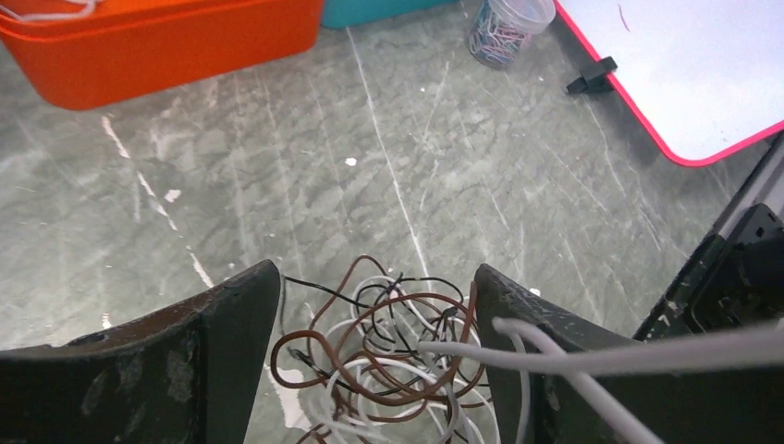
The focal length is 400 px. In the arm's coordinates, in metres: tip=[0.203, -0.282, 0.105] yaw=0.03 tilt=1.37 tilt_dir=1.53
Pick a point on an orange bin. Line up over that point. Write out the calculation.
Orange bin: at (148, 45)
Where the gripper would land: (325, 325)
Offset right in the picture: about -0.119 m
Offset up in the picture: about 0.134 m
Picture right, in the arm's axes = (cos(yaw), sin(yaw)) = (cos(0.03), sin(0.03)) = (1.000, 0.030)
Picture up, in the arm's axes = (-sin(yaw), cos(yaw)) = (-0.030, 1.000)
Move = offset right * picture right + offset up * picture up = -0.119 * (1.000, 0.030) + 0.134 * (-0.030, 1.000) = (-0.123, 0.130) m
Target = tip + move = (0.203, -0.282) + (-0.123, 0.130) = (0.080, -0.152) m
Length of the move = sqrt((-0.123)^2 + 0.130^2) = 0.179 m
Lined up before moving (within 0.02 m)? 0.179 >= 0.02, so no
